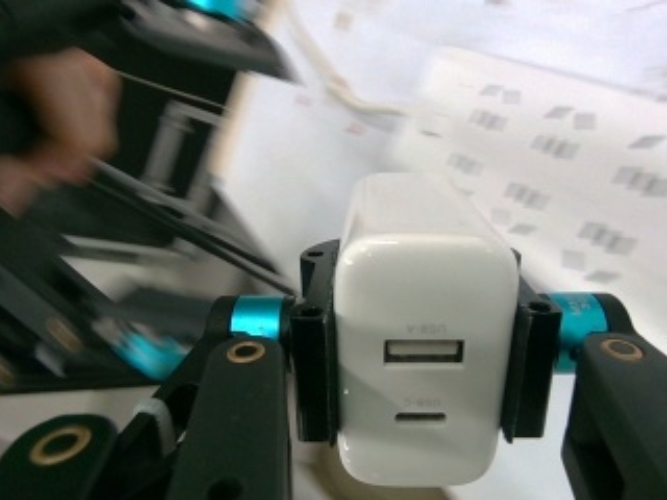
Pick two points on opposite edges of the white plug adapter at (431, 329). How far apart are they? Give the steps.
Physical span ≈ 3.0 cm
Edge pixels: (338, 329), (511, 329)
Apparent span = 511 − 338 = 173 px
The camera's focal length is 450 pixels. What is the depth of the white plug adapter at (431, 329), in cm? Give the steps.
Depth = focal length × physical span ÷ apparent span = 450 × 3.0 ÷ 173 = 7.8 cm
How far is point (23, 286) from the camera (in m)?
0.128
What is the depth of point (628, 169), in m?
0.177
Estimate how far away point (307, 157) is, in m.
0.410
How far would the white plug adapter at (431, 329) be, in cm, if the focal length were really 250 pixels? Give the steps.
Depth = focal length × physical span ÷ apparent span = 250 × 3.0 ÷ 173 = 4.3 cm
